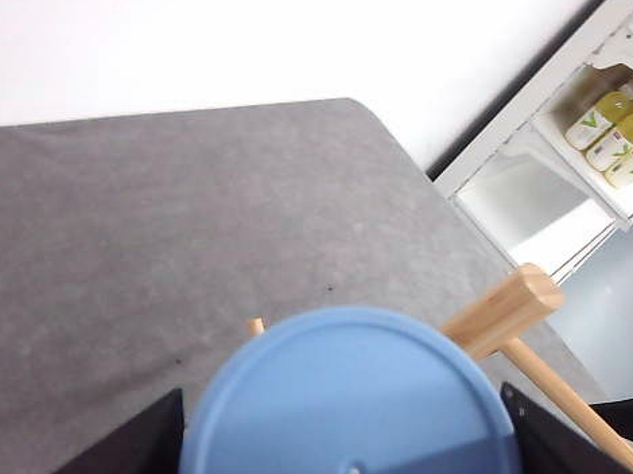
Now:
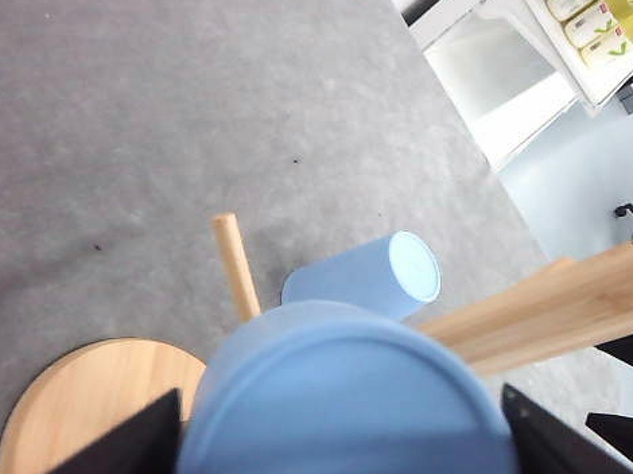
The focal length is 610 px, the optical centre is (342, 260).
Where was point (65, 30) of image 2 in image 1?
[155, 211]
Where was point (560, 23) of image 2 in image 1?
[581, 152]
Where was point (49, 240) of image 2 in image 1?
[144, 357]
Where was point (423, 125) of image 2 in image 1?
[444, 252]
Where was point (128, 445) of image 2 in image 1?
on the gripper
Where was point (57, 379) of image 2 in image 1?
hidden
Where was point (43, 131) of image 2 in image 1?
[141, 281]
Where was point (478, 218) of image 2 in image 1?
hidden
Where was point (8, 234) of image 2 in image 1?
[117, 354]
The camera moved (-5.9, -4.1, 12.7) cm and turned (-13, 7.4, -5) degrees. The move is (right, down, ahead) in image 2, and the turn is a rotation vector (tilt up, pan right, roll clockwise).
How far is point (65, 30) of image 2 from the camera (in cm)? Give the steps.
Same point in image 1: (155, 211)
Lens distortion: small
Without the rotation = (155, 211) rotated by (13, -7.4, 5) degrees = (64, 38)
Shift in y = 38 - 30 = 8 px, too small to triangulate
Estimated depth ≈ 46.2 cm
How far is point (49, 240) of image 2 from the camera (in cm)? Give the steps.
Same point in image 1: (144, 357)
Lens distortion: small
Without the rotation = (144, 357) rotated by (13, -7.4, 5) degrees = (52, 197)
Shift in y = 197 - 240 = -43 px
Pixels from centre = 197 - 260 = -63 px
Depth = (focal length * move down - pixels from centre * move ahead) / shift = (610 * (-4.1) - (-63) * 12.7) / (-43) = (-2501 - (-800.1)) / (-43) = -1700.9 / (-43) = 39.6 cm
